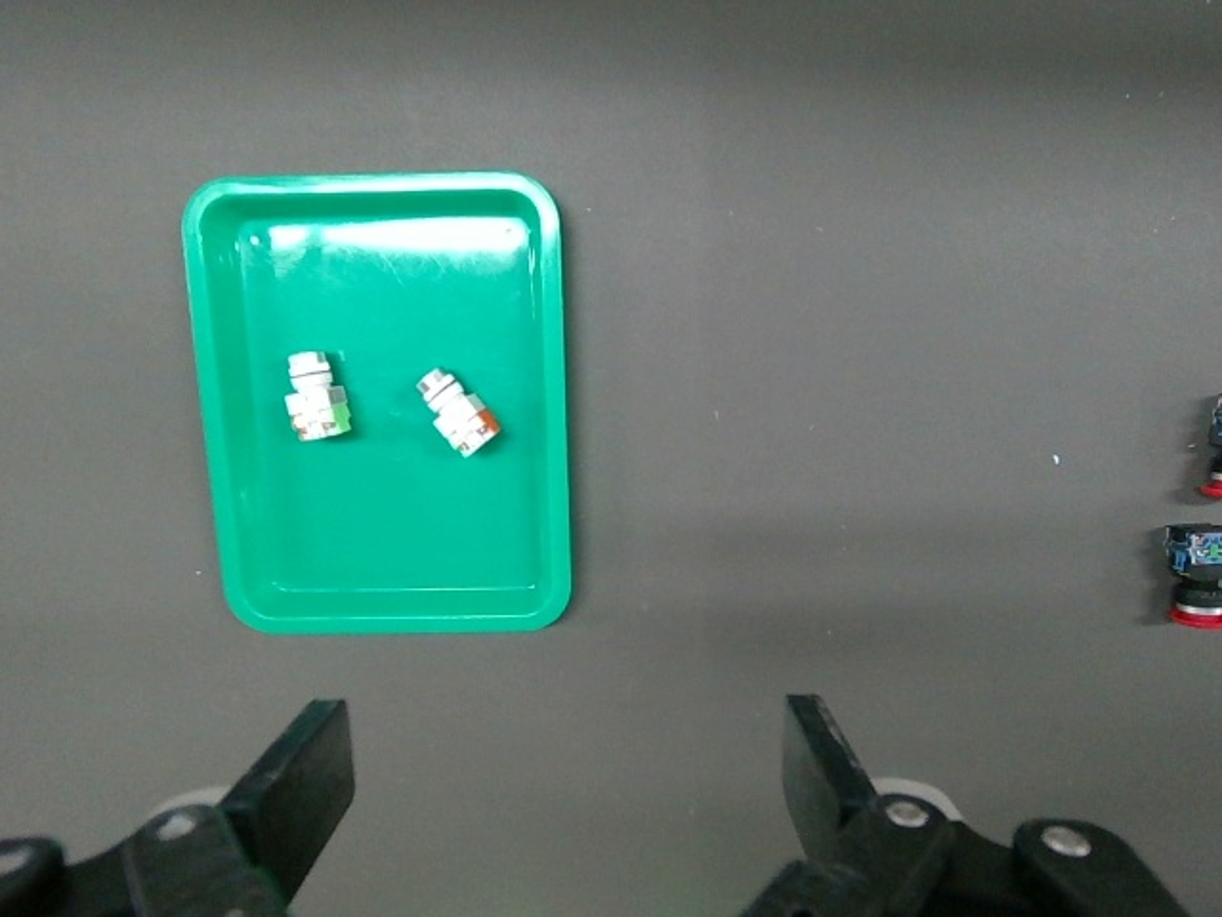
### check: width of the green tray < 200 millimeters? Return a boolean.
False

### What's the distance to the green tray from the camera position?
~576 millimeters.

